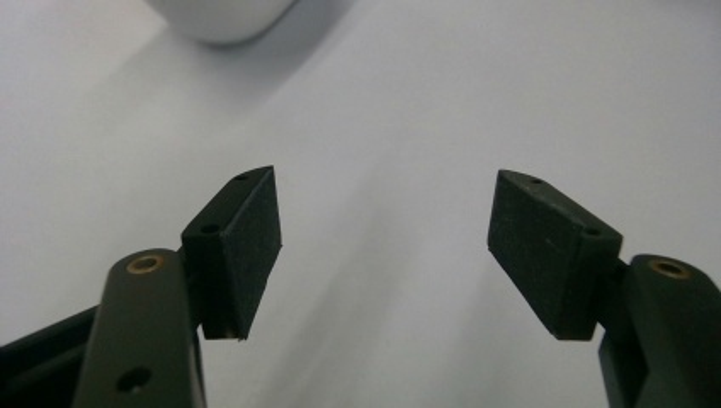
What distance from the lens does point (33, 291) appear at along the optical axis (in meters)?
0.16

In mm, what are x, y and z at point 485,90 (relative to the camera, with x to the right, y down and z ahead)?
(72, -65, 212)

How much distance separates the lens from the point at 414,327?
0.515ft

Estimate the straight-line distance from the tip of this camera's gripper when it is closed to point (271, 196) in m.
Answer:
0.03

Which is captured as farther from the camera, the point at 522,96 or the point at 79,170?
the point at 522,96

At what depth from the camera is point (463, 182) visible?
187 millimetres

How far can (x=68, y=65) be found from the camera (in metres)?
0.21

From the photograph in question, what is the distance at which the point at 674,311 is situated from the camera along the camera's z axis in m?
0.06

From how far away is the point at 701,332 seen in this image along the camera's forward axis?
5.7 centimetres

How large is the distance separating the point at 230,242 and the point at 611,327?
7.9 centimetres

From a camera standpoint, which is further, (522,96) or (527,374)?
(522,96)

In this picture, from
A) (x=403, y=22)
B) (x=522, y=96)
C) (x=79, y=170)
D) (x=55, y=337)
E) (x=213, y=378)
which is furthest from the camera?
(x=403, y=22)

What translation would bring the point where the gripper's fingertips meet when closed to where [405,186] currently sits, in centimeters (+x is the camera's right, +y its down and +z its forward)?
(1.8, -0.4, 7.8)

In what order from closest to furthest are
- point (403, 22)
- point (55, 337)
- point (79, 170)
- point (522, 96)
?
point (55, 337) → point (79, 170) → point (522, 96) → point (403, 22)

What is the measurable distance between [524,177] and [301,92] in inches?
5.71

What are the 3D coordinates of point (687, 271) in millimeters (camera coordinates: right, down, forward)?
(62, 13, 70)

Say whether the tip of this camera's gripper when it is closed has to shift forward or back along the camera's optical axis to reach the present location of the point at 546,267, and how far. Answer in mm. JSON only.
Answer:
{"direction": "back", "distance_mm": 23}

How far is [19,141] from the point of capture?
0.19 m

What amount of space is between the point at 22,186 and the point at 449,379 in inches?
8.66

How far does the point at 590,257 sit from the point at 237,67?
8.15 inches

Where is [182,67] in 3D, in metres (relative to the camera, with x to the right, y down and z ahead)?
(-0.105, -0.081, 0.216)

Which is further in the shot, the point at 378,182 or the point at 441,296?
the point at 378,182

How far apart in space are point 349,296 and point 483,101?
0.437 ft

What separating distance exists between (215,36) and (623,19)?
0.846ft

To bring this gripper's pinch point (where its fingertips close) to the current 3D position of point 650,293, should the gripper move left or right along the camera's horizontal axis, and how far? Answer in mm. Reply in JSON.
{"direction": "right", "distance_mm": 46}

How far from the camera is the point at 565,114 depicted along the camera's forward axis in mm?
208

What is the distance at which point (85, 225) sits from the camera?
17.3 centimetres
